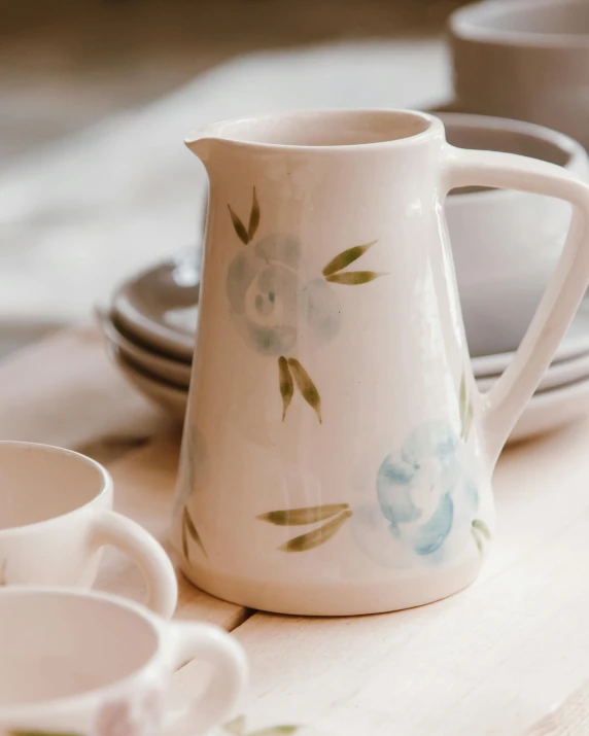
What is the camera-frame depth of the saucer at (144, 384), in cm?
112.8
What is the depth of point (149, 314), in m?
1.18
